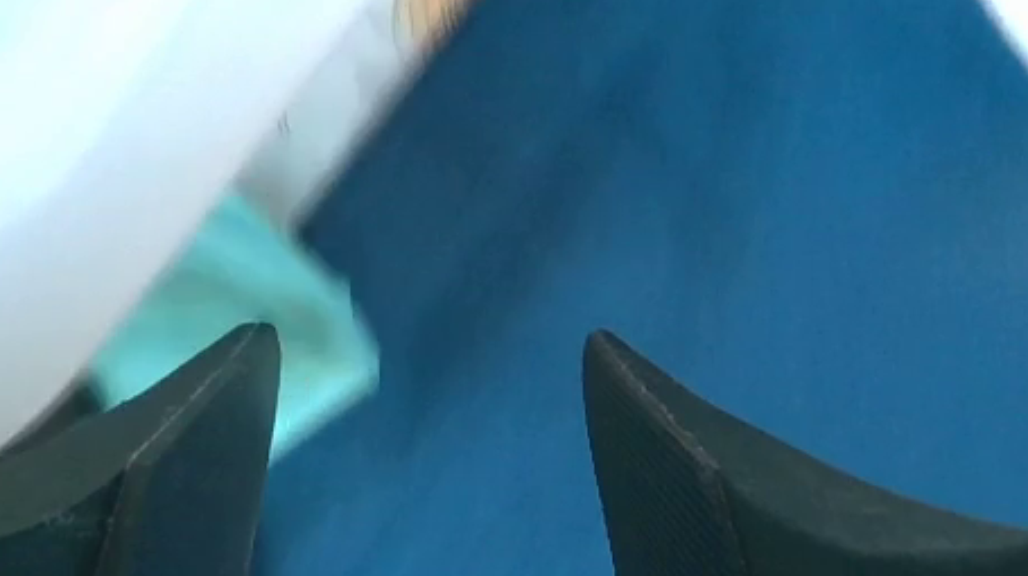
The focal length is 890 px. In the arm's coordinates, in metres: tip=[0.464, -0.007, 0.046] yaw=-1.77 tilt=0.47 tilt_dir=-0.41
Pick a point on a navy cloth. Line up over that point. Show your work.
Navy cloth: pixel (733, 129)
Spot straight below the gripper: (411, 281)
Error right in the picture ≈ 0.058 m
Error up in the picture ≈ 0.031 m
Picture right, in the arm's axes = (cos(yaw), sin(yaw)) = (cos(-1.77), sin(-1.77)) = (-0.198, -0.980)
Picture up, in the arm's axes = (-sin(yaw), cos(yaw)) = (0.980, -0.198)
Move = error right × picture right + error up × picture up = 0.058 × (-0.198, -0.980) + 0.031 × (0.980, -0.198) = (0.019, -0.063) m
Target = tip + move = (0.464, -0.007) + (0.019, -0.063) = (0.483, -0.070) m
Length of the move = √(0.019² + (-0.063)²) = 0.066 m
Already lined up (within 0.02 m)? 0.066 ≥ 0.02, so no
